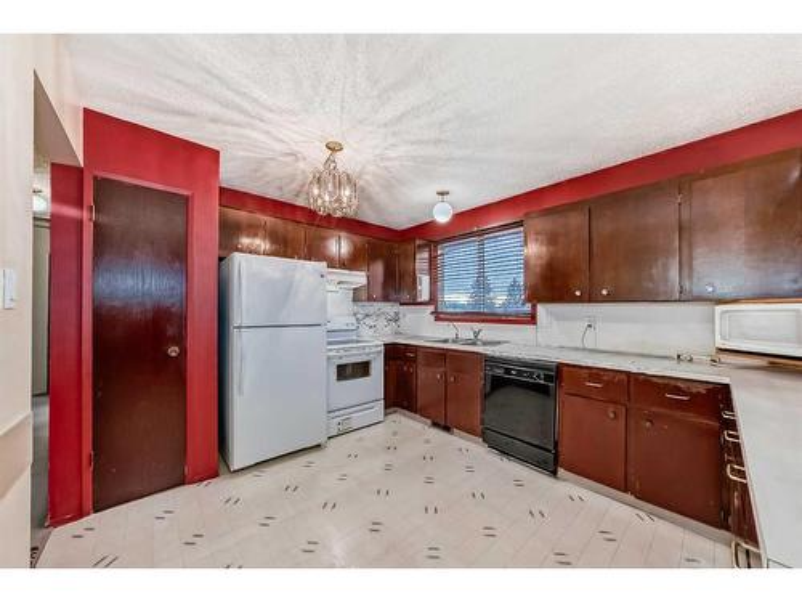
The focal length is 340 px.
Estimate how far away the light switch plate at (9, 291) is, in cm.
98.2
